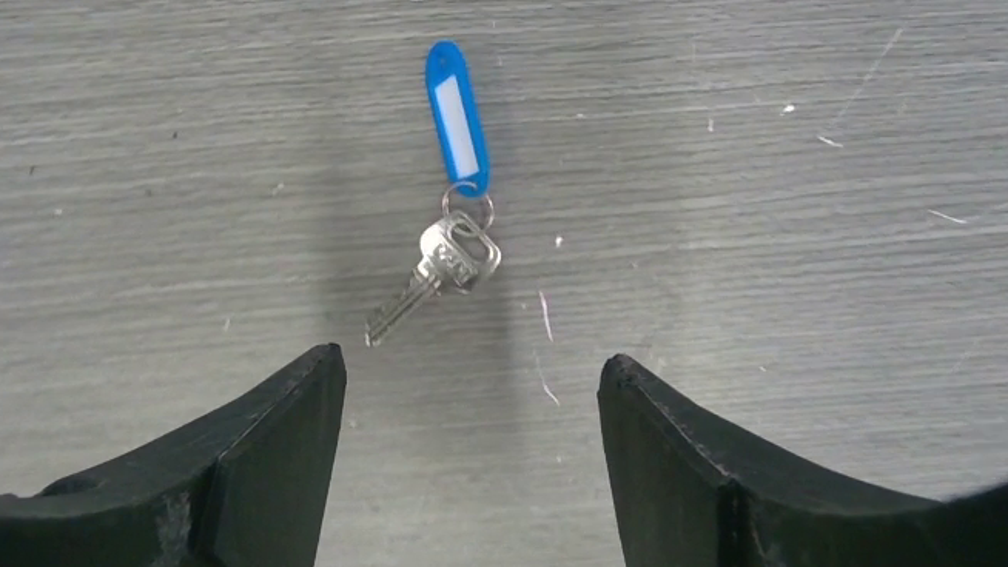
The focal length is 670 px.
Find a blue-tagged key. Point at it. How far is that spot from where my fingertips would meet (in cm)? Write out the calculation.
Where the fingertips would meet: at (468, 369), depth ≈ 14.9 cm
Blue-tagged key: at (455, 114), depth ≈ 20.8 cm
Ahead = object depth − fingertip depth = 20.8 − 14.9 = 5.9 cm
Right of the fingertips ≈ -0.5 cm
Down from the fingertips ≈ -7.2 cm
Distance = √(ahead² + right² + down²) = √(5.9² + (-0.5)² + (-7.2)²) = 9.3 cm
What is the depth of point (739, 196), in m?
0.221
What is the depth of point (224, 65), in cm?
21.5
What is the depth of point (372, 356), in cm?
22.2
